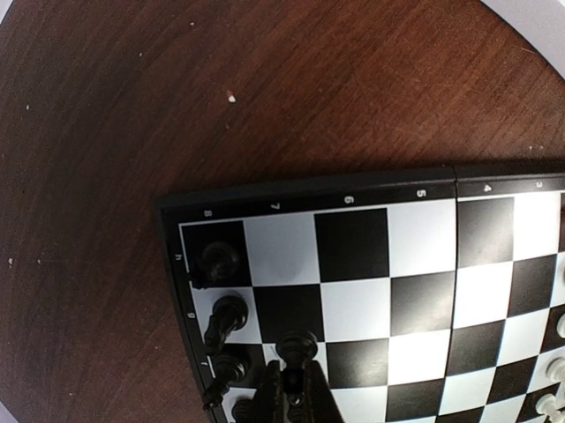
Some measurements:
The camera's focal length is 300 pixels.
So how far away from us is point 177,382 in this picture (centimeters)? 17.6 cm
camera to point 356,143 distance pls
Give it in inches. 5.3 in
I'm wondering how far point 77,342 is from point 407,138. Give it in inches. 10.8 in
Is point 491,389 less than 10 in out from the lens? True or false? true
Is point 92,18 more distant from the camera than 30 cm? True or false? false
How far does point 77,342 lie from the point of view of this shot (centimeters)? 18.7 cm
